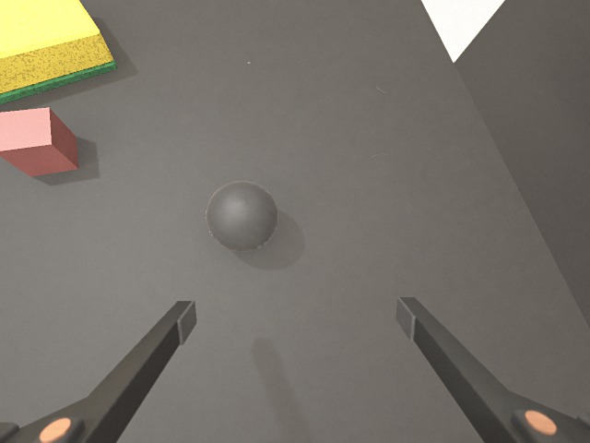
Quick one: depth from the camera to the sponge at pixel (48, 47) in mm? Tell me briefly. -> 167 millimeters.
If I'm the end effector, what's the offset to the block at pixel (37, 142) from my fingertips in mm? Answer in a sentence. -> It needs 145 millimeters left, 72 millimeters up and 53 millimeters forward.
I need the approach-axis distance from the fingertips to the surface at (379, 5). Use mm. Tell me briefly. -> 240 millimeters forward.
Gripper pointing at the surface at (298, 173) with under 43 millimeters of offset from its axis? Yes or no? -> no
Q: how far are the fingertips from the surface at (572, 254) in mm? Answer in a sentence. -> That's about 404 millimeters.
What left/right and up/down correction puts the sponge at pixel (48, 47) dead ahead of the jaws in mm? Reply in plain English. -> 159 millimeters left and 134 millimeters up to line up with the sponge at pixel (48, 47).
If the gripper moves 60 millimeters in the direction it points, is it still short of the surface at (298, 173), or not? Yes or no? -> yes
